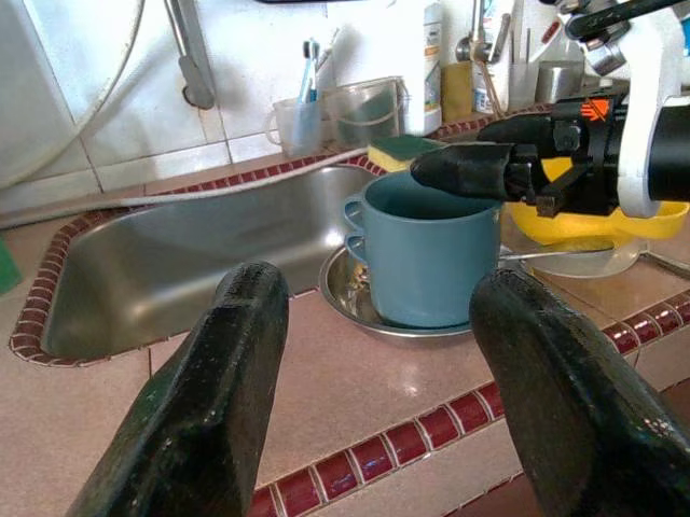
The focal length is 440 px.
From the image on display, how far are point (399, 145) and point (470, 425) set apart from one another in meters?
0.425

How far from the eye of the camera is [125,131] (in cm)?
60.9

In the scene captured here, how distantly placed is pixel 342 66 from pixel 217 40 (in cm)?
19.6

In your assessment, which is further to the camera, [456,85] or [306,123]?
[456,85]

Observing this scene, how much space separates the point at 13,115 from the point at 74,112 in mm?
68

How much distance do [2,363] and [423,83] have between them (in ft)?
1.996

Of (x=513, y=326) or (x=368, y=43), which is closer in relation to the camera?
(x=513, y=326)

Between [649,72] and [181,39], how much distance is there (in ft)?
1.803

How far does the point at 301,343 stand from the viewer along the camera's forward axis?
0.986 feet

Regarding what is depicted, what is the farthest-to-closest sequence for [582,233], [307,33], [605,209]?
[307,33] > [582,233] > [605,209]

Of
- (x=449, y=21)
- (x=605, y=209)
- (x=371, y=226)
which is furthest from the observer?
(x=449, y=21)

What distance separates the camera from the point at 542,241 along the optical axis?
0.336 meters

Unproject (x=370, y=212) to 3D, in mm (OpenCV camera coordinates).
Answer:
(14, -26, 249)

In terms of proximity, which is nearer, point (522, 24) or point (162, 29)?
point (162, 29)

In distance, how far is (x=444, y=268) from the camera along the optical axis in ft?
0.786

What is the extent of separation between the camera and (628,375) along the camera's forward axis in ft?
0.209

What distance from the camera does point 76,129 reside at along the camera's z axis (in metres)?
0.577

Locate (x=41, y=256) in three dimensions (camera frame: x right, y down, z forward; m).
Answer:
(-0.329, 0.000, 0.466)

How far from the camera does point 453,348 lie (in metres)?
0.280

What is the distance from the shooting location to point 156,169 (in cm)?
64.7

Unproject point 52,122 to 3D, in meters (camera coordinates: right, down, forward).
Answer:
(-0.387, -0.178, 0.569)

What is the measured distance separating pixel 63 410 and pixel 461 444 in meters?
0.240

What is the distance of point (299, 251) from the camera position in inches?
27.41
